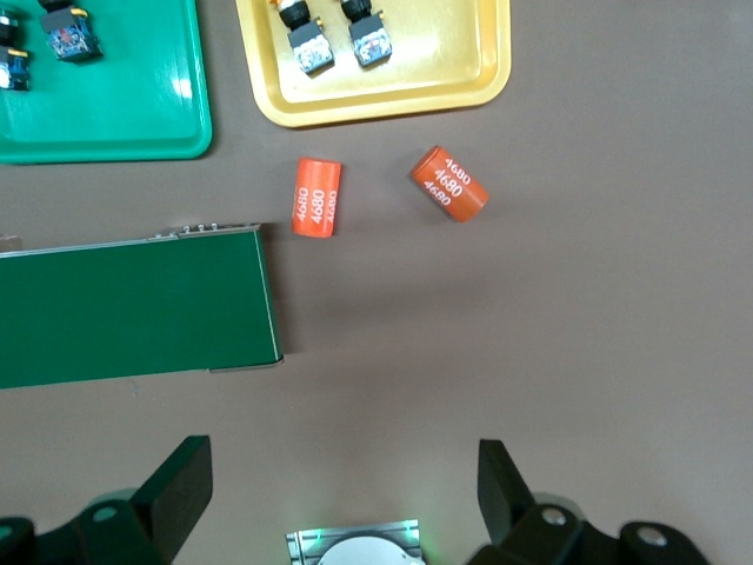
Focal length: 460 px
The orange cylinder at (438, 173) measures 4.4 cm across.
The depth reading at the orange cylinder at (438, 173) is 48.2 cm.
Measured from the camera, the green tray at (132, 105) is 48.5 cm away.
